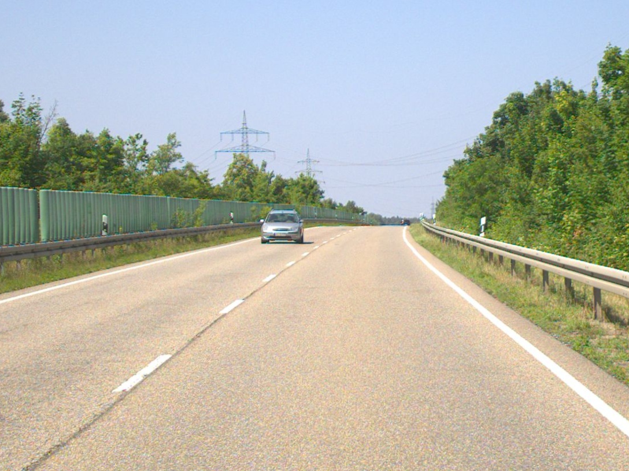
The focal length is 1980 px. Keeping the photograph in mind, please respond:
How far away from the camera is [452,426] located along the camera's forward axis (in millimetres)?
13860

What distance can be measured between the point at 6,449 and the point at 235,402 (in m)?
3.23

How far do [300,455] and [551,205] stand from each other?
6818 cm

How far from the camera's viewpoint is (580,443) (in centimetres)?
1292

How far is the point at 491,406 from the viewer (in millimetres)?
15150

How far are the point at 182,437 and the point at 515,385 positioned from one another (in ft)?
15.6

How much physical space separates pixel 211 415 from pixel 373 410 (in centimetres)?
125

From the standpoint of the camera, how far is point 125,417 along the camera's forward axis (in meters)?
14.1

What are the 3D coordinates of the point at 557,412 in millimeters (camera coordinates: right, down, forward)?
(1821, 1319, 14787)

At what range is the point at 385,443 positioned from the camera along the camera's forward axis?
41.8 ft

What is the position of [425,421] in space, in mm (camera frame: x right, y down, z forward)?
(785, 1313, 14042)

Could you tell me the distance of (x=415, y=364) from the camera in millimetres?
18994

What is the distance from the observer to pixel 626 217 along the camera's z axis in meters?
52.1

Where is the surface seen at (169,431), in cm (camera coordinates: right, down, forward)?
(-97, 130, 1329)

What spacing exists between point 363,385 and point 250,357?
117 inches

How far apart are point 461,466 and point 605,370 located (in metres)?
7.22

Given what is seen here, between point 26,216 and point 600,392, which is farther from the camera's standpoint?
point 26,216

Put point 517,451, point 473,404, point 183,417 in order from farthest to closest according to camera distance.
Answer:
point 473,404, point 183,417, point 517,451

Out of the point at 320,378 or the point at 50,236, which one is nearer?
the point at 320,378

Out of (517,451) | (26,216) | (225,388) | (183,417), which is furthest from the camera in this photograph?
(26,216)

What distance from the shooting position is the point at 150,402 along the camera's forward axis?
49.9ft

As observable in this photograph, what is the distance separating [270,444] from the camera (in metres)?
12.6
